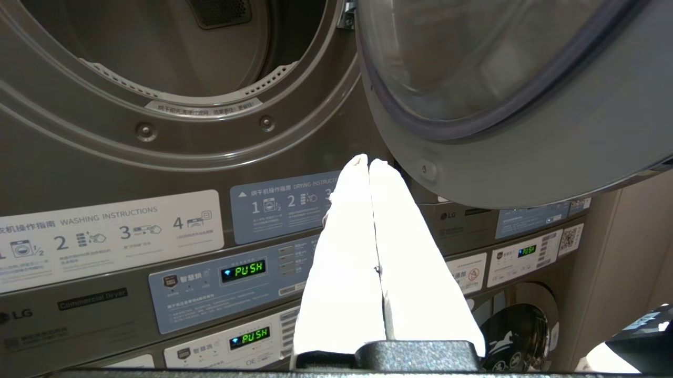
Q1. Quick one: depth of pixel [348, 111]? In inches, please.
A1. Roughly 22.1 inches.

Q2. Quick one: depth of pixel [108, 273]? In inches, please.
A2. Roughly 17.7 inches.

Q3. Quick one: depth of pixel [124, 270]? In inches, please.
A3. Roughly 18.1 inches.

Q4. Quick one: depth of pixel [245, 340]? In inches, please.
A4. Roughly 22.9 inches.

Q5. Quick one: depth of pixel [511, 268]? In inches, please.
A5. Roughly 34.2 inches.

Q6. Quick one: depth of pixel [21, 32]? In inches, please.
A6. Roughly 14.6 inches.

